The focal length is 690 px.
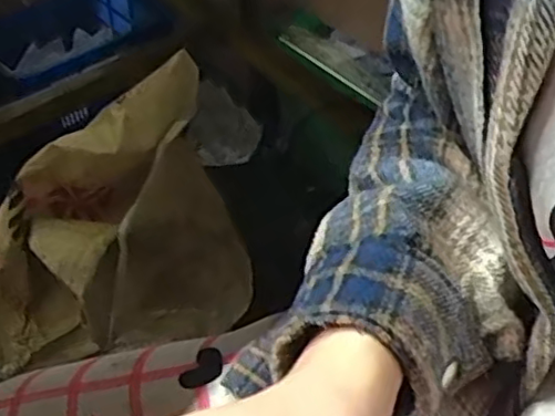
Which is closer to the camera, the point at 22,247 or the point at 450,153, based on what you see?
the point at 450,153

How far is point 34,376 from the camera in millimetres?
525

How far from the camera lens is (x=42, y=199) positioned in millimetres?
945

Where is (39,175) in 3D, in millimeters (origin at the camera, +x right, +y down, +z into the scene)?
(-305, -42, 873)

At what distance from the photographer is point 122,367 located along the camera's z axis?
489 mm

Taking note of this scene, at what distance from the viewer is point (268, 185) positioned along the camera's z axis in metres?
1.449

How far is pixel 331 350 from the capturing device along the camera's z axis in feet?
0.785

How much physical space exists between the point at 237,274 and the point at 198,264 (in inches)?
2.64

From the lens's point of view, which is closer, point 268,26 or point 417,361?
point 417,361

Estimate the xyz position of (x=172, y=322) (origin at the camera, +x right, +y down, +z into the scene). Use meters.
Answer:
(-0.151, 0.165, 0.987)

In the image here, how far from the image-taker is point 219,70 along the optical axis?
4.359 ft

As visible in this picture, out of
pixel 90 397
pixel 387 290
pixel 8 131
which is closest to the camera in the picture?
pixel 387 290

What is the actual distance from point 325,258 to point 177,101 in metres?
0.573

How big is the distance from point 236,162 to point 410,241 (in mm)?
1165

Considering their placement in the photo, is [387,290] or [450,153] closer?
[387,290]

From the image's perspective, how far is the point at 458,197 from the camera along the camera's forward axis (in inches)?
11.68

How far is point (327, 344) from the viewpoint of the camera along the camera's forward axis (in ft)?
0.794

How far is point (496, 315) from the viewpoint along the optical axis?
28.6 cm

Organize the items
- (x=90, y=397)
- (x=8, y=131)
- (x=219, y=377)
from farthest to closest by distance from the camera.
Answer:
(x=8, y=131) → (x=90, y=397) → (x=219, y=377)

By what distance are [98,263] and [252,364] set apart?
0.474 m

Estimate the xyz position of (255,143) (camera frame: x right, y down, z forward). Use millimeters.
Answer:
(-47, -136, 1441)

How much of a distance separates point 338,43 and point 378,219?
36.47 inches

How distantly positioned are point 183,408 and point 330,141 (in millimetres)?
740
